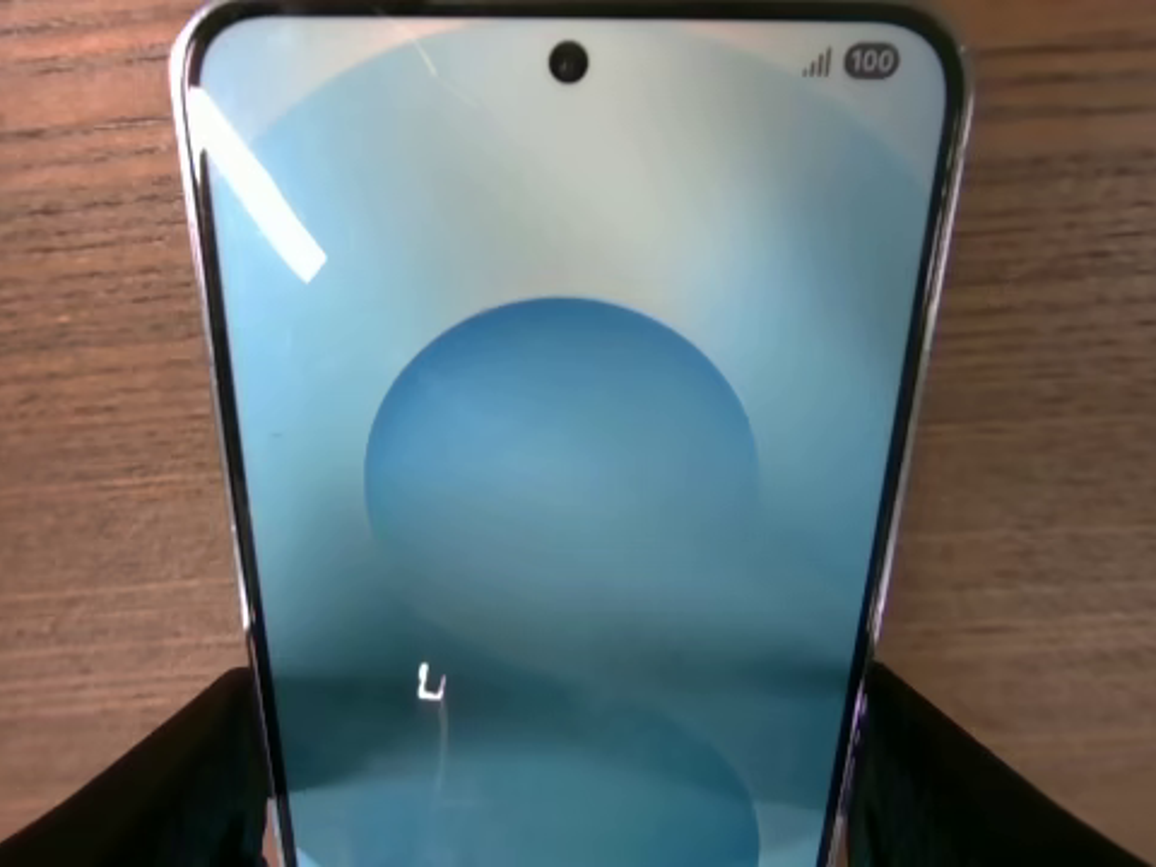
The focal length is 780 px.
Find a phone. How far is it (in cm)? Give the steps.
Position in the image: (569, 225)
Edge pixels: (222, 433), (906, 433)
Size in the image = 906 - 222 = 684 px
Real size ≈ 7.1 cm
Depth = focal length × real size / size in the image = 780 × 7.1 / 684 = 8.1 cm
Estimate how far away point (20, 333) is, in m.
0.090
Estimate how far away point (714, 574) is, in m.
0.085
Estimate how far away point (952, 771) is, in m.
0.067
